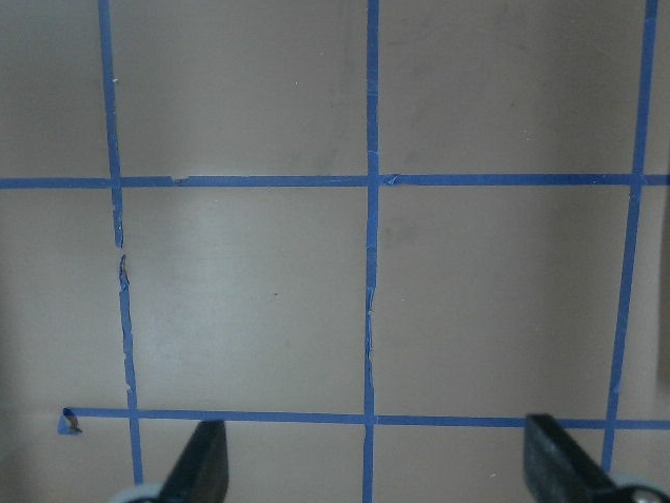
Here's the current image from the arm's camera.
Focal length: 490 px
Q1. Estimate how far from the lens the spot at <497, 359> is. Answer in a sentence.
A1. The spot at <497, 359> appears at a camera distance of 479 mm.

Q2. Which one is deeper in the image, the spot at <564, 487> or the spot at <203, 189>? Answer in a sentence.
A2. From the camera's viewpoint, the farther of the spot at <203, 189> and the spot at <564, 487> is the spot at <203, 189>.

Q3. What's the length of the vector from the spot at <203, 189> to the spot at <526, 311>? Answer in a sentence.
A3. The 3D distance between the spot at <203, 189> and the spot at <526, 311> comes to 329 mm.

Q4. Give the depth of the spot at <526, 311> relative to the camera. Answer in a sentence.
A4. As far as I can tell, the spot at <526, 311> is 469 mm from the camera.

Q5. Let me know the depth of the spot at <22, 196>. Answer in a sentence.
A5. The distance from the camera to the spot at <22, 196> is 478 mm.

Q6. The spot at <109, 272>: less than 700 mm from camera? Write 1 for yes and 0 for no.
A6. 1

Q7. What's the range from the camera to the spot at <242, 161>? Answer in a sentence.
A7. From the lens, the spot at <242, 161> is about 459 mm away.

